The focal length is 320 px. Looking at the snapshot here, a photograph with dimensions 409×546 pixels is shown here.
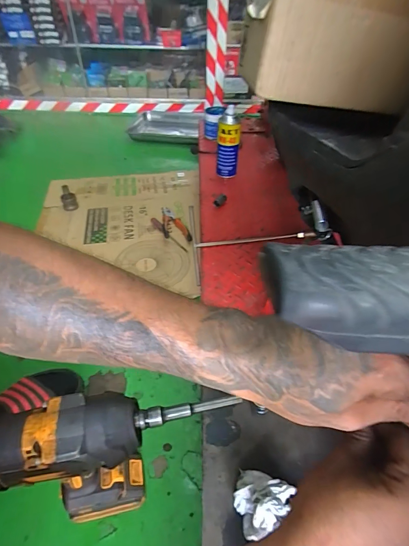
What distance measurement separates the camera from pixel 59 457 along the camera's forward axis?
1.029 ft

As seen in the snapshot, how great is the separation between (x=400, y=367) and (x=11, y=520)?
609mm

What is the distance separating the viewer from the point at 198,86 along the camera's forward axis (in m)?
1.754

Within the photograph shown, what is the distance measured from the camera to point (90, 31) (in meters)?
1.618

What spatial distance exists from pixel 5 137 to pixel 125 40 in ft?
2.502

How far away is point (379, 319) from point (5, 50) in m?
2.190

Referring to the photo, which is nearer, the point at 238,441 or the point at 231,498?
the point at 231,498

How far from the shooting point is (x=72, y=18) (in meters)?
1.551

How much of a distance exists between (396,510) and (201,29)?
1839 mm

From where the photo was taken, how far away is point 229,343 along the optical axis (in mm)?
209

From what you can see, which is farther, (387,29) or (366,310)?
(387,29)

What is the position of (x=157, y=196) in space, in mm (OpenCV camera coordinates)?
(-174, -280, 1172)

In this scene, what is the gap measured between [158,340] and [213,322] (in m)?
0.039

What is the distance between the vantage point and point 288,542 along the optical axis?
0.212 metres

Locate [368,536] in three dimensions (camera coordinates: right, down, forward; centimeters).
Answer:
(10.7, 17.2, 21.0)

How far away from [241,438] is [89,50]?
6.511 feet

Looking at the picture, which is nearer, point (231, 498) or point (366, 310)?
point (366, 310)

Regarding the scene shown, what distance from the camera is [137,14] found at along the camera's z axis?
4.923 ft

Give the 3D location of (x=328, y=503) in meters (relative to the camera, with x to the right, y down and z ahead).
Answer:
(0.086, 0.159, 0.221)

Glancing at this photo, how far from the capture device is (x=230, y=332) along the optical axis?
21.4cm

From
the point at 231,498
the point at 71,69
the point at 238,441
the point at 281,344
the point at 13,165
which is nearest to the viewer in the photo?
the point at 281,344

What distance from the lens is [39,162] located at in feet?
5.069

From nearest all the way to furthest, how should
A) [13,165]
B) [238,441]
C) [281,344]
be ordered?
[281,344]
[238,441]
[13,165]
